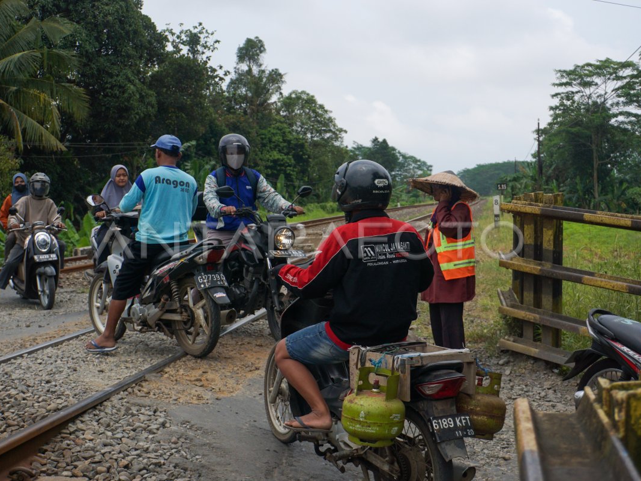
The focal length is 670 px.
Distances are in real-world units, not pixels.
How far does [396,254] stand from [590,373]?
1.87 metres

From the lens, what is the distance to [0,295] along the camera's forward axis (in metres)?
10.9

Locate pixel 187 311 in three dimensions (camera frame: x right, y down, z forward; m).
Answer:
(-1.27, 0.68, 6.43)

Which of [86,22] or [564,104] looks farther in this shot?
[564,104]

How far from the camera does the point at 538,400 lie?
546 cm

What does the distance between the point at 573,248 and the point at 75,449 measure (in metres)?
14.7

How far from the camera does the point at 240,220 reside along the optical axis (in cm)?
717

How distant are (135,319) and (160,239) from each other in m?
0.89

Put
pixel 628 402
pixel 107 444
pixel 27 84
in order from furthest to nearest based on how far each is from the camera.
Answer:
pixel 27 84 > pixel 107 444 > pixel 628 402

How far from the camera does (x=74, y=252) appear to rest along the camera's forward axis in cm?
1582

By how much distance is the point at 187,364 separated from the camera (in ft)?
20.5

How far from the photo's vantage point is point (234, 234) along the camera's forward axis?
6.62 metres

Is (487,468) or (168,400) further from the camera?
(168,400)

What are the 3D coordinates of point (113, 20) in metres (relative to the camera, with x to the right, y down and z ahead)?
(-8.52, -9.05, 27.58)

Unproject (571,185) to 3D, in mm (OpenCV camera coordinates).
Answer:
(16467, -3630, 44692)

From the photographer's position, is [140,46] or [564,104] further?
[564,104]

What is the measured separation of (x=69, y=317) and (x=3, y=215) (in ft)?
11.7

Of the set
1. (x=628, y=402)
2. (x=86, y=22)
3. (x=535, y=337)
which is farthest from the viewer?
(x=86, y=22)

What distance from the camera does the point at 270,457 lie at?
14.3 feet

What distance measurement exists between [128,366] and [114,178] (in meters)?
4.30

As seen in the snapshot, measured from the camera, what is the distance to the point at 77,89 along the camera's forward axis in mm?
23516

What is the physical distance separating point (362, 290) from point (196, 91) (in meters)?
31.9

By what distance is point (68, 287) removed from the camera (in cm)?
1161
